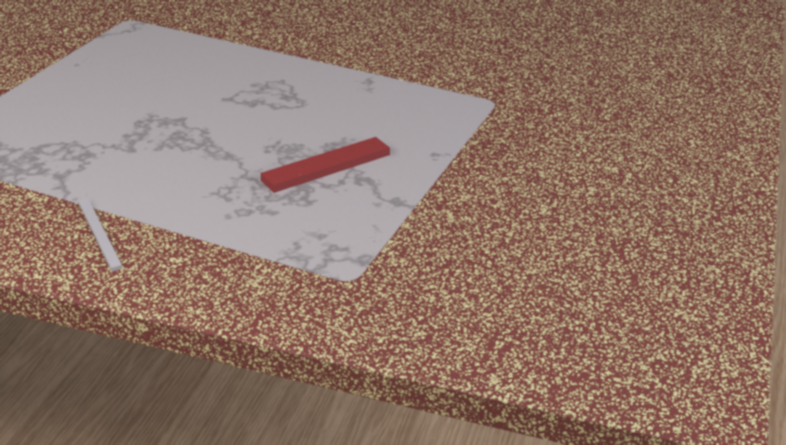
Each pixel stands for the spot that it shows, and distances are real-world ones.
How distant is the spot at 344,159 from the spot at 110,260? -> 23.3 cm
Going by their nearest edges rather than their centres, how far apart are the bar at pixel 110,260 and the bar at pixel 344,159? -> 14.4 cm
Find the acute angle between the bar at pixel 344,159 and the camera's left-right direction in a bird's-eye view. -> 34 degrees
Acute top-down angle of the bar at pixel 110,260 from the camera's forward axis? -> 28 degrees
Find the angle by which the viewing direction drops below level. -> 34 degrees
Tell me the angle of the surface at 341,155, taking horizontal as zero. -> 0 degrees
